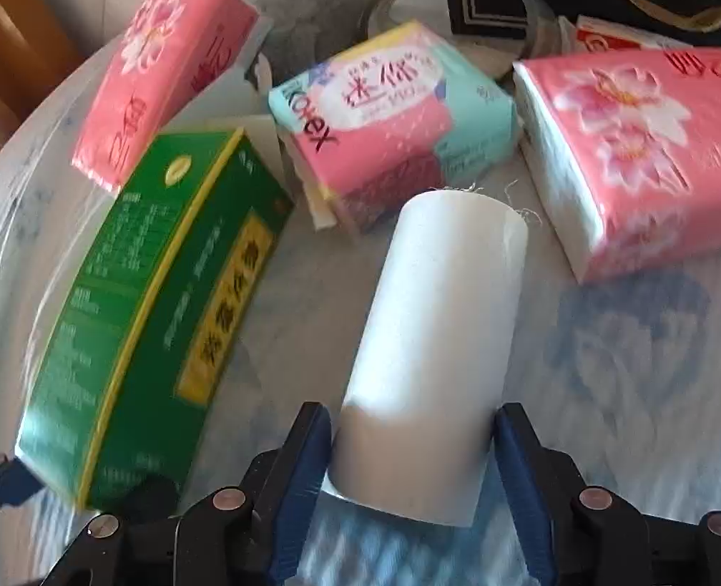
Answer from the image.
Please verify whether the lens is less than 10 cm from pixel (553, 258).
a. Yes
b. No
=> b
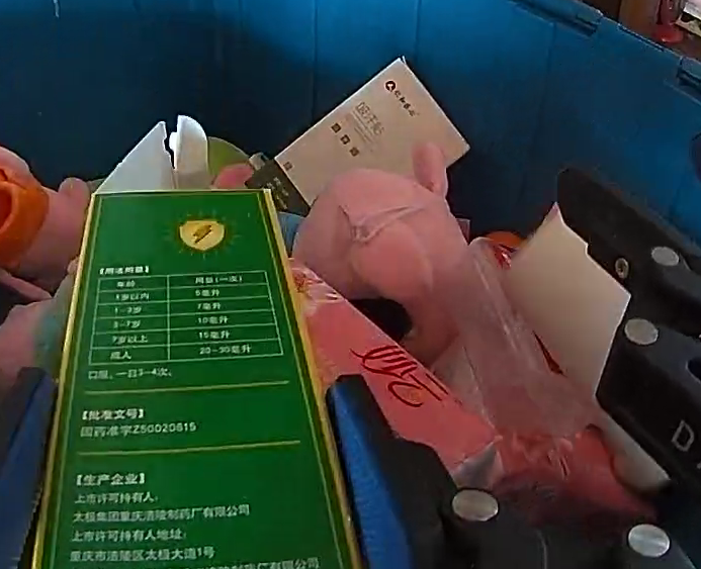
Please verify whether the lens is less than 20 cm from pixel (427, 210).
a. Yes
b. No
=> b
